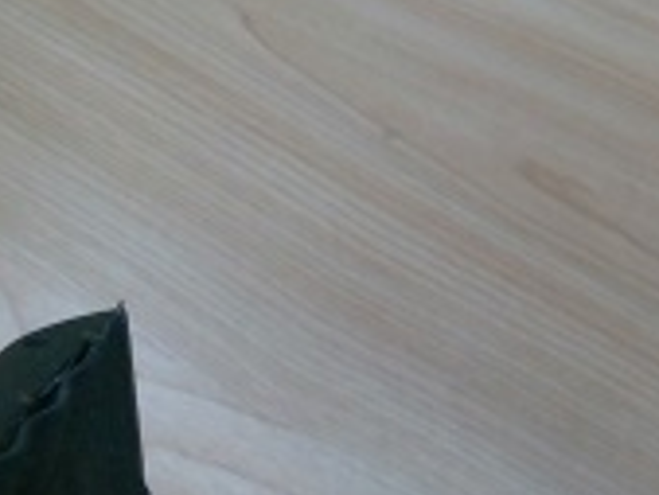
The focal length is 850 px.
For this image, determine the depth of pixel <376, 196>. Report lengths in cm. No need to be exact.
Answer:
22cm
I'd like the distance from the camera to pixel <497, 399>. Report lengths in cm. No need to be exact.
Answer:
19cm
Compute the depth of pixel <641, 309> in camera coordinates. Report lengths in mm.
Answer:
202mm
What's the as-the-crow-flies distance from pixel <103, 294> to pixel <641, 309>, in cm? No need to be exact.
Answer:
13cm
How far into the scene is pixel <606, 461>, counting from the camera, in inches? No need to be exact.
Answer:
7in
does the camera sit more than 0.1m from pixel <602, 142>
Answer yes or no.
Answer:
Yes
